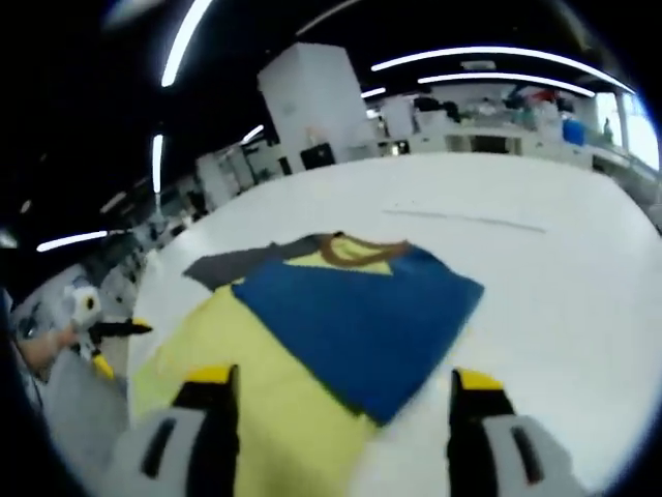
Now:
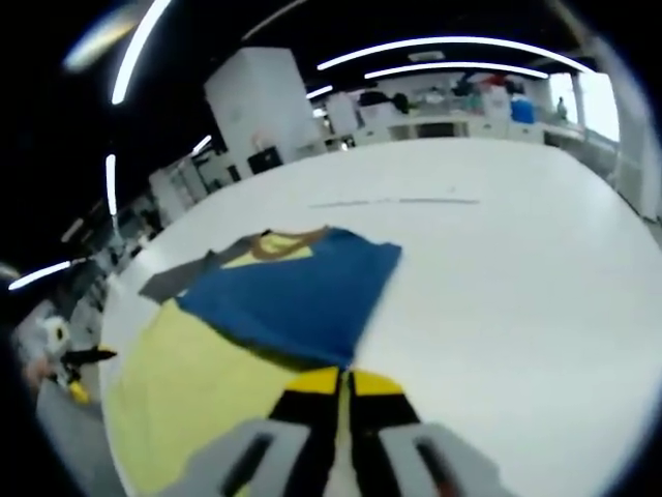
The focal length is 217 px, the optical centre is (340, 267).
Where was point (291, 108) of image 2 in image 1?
[345, 106]
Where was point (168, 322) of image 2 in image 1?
[219, 309]
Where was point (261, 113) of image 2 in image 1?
[315, 109]
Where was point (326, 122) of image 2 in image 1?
[380, 124]
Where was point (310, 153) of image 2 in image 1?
[364, 154]
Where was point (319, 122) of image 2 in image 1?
[374, 124]
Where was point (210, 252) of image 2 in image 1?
[273, 243]
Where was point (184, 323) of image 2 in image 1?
[238, 315]
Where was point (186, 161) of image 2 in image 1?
[235, 148]
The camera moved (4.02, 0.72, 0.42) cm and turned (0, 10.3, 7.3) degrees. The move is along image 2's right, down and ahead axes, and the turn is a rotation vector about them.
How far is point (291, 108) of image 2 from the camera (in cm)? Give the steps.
Match in image 1: (345, 106)
Lens distortion: too large to triangulate
Depth ≈ 236.2 cm
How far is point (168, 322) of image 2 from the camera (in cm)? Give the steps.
Match in image 1: (219, 309)
Lens distortion: too large to triangulate
Depth ≈ 24.3 cm
